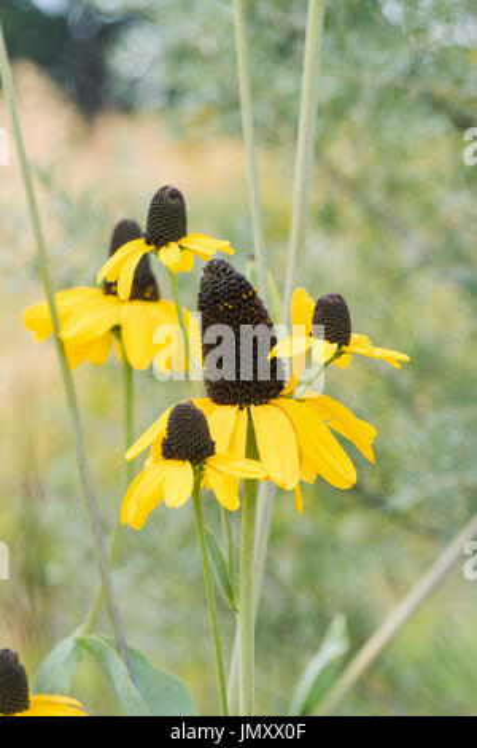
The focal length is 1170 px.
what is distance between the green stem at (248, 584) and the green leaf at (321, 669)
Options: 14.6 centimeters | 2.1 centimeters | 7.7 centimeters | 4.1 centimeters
14.6 centimeters
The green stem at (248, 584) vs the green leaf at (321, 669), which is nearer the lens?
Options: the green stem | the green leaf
the green stem
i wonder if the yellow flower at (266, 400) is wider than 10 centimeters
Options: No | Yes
No
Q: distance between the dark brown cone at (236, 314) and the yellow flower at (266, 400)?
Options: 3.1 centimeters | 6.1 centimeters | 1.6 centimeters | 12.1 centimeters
3.1 centimeters
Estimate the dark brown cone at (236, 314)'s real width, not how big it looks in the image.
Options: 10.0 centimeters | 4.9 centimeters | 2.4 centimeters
2.4 centimeters
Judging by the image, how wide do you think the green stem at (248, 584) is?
0.4 centimeters
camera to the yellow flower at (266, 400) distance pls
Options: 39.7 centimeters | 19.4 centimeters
39.7 centimeters
